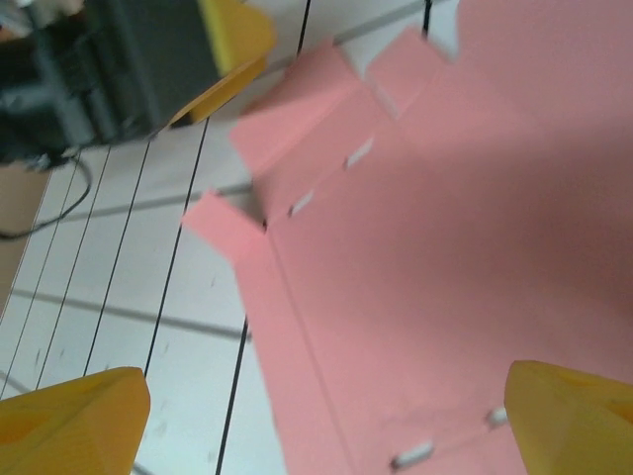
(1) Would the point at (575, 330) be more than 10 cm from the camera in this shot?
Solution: yes
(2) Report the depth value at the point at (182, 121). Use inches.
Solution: about 9.8 in
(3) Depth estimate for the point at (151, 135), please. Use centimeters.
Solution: about 17.0 cm
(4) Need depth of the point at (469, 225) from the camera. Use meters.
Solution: about 0.171 m
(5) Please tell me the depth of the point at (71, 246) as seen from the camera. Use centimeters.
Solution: about 45.5 cm
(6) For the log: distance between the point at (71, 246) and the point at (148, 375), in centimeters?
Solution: about 25.2 cm
